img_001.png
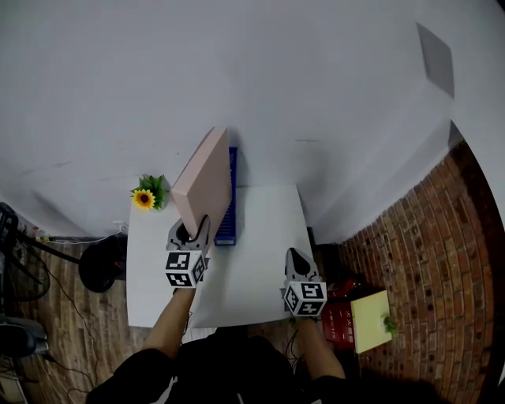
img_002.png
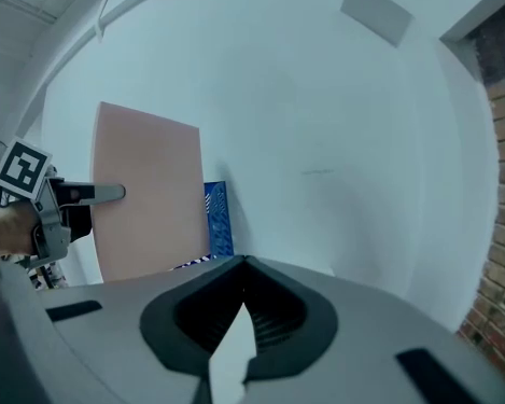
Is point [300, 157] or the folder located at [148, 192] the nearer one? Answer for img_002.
For point [300, 157] versus the folder located at [148, 192], closer to the camera is the folder located at [148, 192].
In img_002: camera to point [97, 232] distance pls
Point [97, 232] lies at roughly 0.197 meters from the camera.
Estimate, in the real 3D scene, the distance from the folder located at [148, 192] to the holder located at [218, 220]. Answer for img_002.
The distance from the folder located at [148, 192] to the holder located at [218, 220] is 0.225 meters.
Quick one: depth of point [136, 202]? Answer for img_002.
Point [136, 202] lies at roughly 0.248 meters from the camera.
